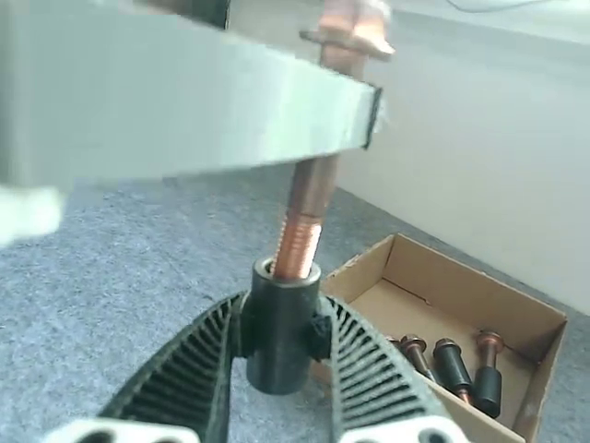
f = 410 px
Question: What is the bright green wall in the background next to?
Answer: The wall is white, not green.

Question: What distance is the point at (492, 57) from the camera at, in millimeters? Reply in plain English.
Answer: It's 428 mm away.

Question: I need to know which of the black sleeve @ (279, 325) and the point at (420, 177) is farther from the camera. Reply in plain English.
Answer: The point at (420, 177) is the farther one.

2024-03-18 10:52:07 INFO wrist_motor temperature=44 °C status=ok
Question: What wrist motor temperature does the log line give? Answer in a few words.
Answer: 44 °C

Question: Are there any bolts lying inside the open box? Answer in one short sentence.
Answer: Yes, there are bolts lying in the box.

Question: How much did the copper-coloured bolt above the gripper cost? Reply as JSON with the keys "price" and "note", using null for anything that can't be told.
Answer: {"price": null, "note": "The photo doesn't show what the bolt cost."}

